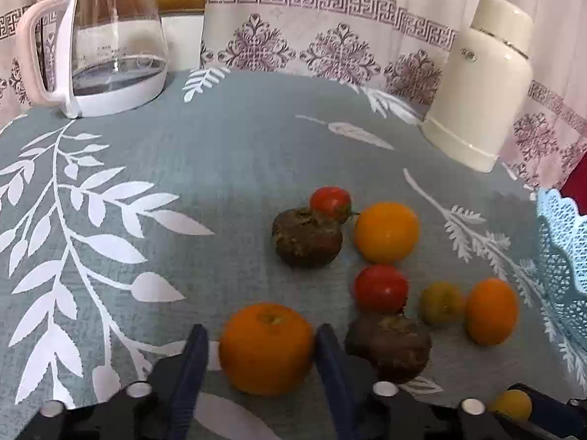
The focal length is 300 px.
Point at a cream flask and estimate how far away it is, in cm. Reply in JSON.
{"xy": [482, 81], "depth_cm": 24.7}
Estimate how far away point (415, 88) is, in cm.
49.8
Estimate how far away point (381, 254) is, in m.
0.17
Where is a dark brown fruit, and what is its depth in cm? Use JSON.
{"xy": [387, 347], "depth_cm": 11.4}
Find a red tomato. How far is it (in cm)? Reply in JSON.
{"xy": [380, 288], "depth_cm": 14.3}
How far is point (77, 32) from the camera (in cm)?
21.7
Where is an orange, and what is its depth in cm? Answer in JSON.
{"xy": [266, 348], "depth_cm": 10.7}
